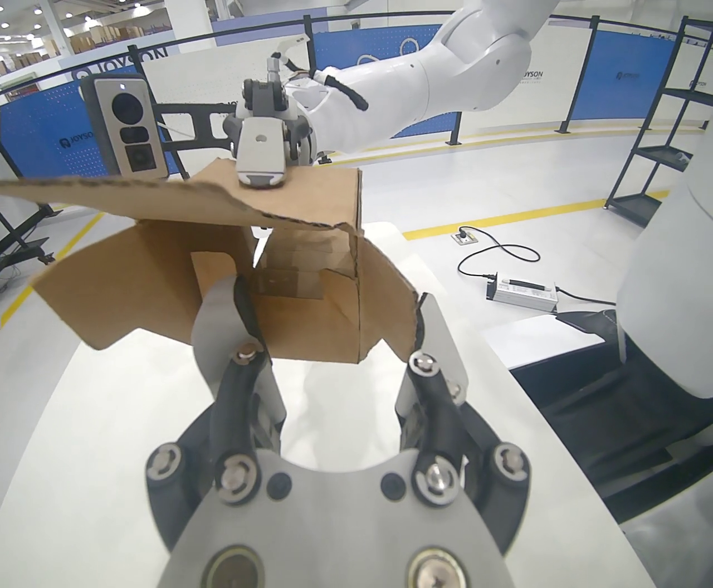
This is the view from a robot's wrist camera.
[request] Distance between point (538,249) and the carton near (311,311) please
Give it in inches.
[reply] approximately 70.9 inches
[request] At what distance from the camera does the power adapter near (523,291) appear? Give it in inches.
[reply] approximately 45.3 inches
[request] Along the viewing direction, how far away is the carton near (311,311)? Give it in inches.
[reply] approximately 5.0 inches
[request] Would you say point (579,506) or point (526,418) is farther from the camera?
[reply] point (526,418)
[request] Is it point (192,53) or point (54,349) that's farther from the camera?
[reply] point (192,53)
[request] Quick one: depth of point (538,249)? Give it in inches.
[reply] approximately 58.5 inches
